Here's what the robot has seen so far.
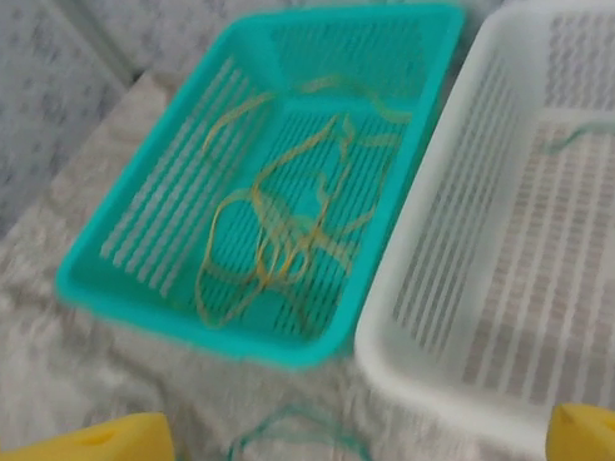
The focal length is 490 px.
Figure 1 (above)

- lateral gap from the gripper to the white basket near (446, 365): Right 6.7cm
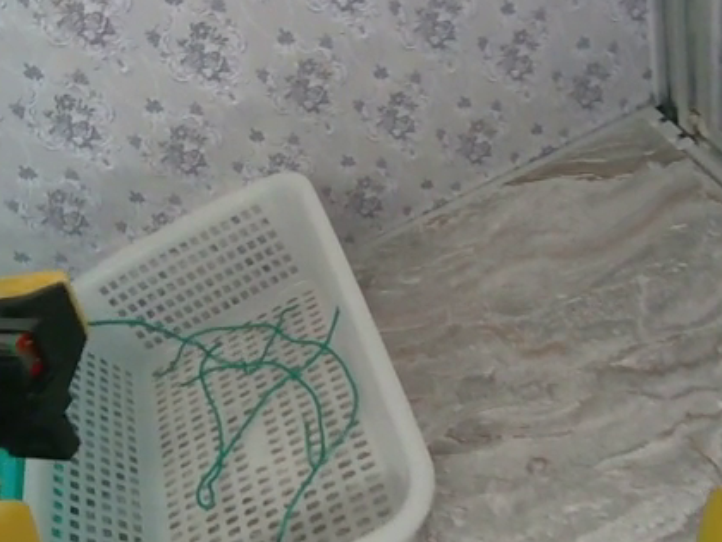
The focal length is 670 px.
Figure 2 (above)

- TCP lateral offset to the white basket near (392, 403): Right 1.8cm
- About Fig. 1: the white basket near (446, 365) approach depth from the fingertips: 21.3cm
